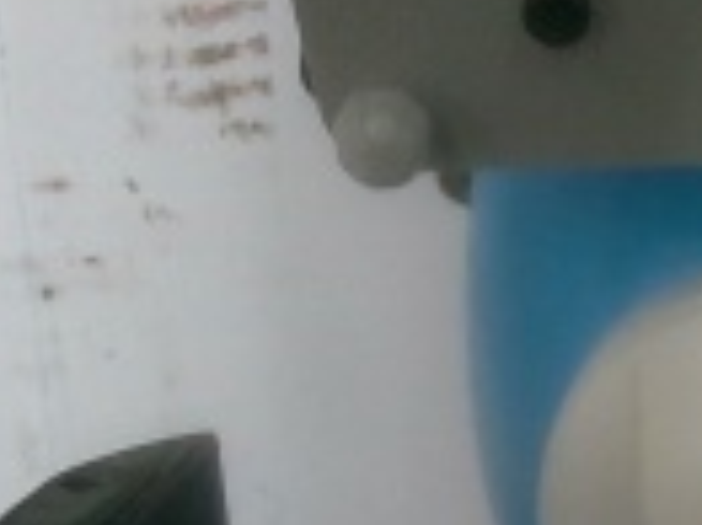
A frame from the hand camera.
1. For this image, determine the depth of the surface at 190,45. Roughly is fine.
362 millimeters
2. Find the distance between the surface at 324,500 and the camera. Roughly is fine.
366 millimeters
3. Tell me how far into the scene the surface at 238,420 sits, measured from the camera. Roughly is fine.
369 millimeters
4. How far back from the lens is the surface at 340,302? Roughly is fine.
359 millimeters
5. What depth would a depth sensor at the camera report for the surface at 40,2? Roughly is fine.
370 millimeters
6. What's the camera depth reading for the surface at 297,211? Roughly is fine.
359 millimeters
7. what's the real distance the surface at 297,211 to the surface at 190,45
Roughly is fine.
55 millimeters
